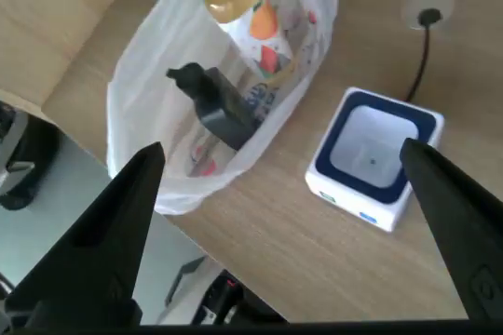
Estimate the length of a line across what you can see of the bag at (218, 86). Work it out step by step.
Real size ≈ 19.7 cm
Edges: (138, 30), (279, 128)
Size in pixels = sqrt((279 - 138)^2 + (128 - 30)^2) = 172 px
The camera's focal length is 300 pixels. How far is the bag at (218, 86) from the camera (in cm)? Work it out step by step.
Distance = focal length * real size / size in pixels = 300 * 19.7 / 172 = 34.4 cm
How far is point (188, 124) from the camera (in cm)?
43.8
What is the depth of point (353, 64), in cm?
39.6
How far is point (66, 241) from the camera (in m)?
0.074
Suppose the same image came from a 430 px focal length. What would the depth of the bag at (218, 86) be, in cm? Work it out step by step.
Distance = focal length * real size / size in pixels = 430 * 19.7 / 172 = 49.2 cm
